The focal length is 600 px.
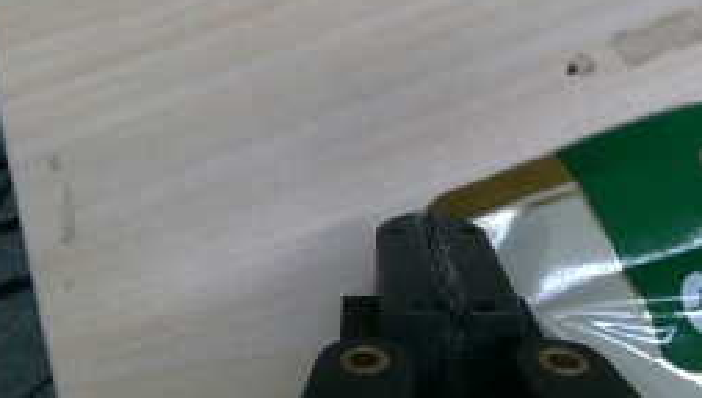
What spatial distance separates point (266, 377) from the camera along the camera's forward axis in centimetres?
11.3

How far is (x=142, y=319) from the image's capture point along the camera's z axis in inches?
4.71

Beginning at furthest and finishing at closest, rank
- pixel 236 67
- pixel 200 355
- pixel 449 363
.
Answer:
pixel 236 67, pixel 200 355, pixel 449 363

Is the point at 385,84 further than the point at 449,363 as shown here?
Yes

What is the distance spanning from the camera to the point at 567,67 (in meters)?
0.13

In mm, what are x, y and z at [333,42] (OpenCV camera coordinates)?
(-4, -35, 135)

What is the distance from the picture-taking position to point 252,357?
115 millimetres

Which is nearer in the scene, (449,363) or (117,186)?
(449,363)

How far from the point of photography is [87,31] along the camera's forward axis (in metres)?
0.15

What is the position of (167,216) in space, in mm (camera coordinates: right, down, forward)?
(-38, 4, 126)

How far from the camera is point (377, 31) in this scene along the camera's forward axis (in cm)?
13.5

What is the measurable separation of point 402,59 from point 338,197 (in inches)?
1.35

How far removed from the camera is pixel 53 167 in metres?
0.13

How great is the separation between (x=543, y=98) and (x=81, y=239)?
102mm

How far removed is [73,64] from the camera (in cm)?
14.3

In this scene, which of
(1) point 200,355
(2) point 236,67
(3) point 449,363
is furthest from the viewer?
(2) point 236,67

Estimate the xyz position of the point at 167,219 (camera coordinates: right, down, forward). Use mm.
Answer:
(-38, 4, 126)

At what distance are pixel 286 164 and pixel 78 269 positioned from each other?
0.05 m

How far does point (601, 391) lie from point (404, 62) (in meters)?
0.09

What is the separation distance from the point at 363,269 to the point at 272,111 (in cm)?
4.0

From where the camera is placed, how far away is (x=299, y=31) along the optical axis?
0.14m

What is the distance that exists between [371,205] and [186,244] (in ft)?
0.13
